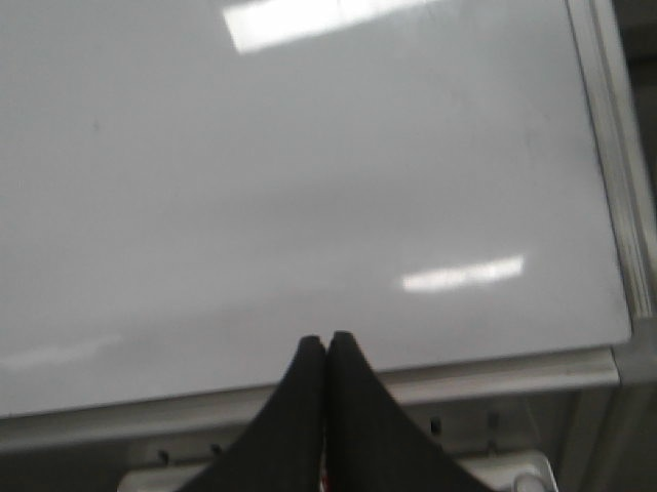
**Question:** Range to point (236, 365)? Tell me briefly.
**Answer:** It's roughly 25.6 cm from the lens.

**Question:** Let me know the depth of point (514, 316). Tell me briefly.
**Answer:** The depth is 24.0 cm.

**Question:** In three-dimensional space, how far apart are point (242, 337) and point (309, 332)? Tell me briefly.
**Answer:** ~3.4 cm

**Question:** From this vantage point, how far off is point (82, 221)? Tell me briefly.
**Answer:** Point (82, 221) sits about 26.6 cm away.

**Question:** Give me the depth of point (309, 332). Tell me briefly.
**Answer:** Estimated at 25.2 cm.

**Question:** What's the depth to point (21, 95)? Tell me briefly.
**Answer:** It's roughly 27.3 cm from the lens.

**Question:** how far is point (514, 316) from point (236, 365) in real life
Tell me briefly.
**Answer:** Close to 13.9 cm.

